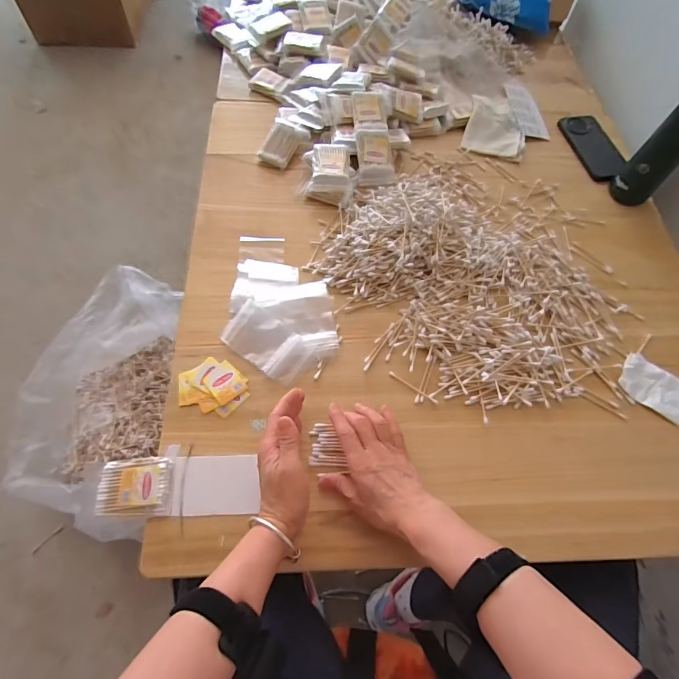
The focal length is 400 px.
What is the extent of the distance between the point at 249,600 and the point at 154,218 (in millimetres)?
1341

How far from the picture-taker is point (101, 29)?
1643 millimetres

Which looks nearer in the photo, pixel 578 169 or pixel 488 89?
pixel 578 169

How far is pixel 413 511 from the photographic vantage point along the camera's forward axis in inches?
14.90

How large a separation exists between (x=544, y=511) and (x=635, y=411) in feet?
0.564

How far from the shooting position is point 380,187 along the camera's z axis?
0.625 meters

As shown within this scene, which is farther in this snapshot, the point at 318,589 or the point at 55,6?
the point at 55,6

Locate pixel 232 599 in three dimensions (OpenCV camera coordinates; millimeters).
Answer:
(-85, 206, 318)

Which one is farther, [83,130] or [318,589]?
[83,130]

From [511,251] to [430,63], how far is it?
0.436m

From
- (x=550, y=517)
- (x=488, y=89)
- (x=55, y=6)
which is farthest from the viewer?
(x=55, y=6)

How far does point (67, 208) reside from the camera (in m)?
1.276

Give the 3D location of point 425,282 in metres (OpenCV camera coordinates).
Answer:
(0.121, -0.081, 0.567)

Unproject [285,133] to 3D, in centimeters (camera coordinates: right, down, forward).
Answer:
(-8.8, -33.9, 66.2)

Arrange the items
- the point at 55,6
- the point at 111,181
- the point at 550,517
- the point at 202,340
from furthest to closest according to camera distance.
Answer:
the point at 55,6, the point at 111,181, the point at 202,340, the point at 550,517

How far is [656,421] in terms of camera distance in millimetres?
486

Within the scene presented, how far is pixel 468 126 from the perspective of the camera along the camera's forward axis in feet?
2.328

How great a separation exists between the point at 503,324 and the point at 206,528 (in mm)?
438

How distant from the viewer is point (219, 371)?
50.5cm

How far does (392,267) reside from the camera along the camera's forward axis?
0.547m

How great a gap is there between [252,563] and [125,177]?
1417 mm

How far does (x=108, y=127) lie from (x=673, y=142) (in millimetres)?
1597

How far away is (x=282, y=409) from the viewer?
16.76 inches
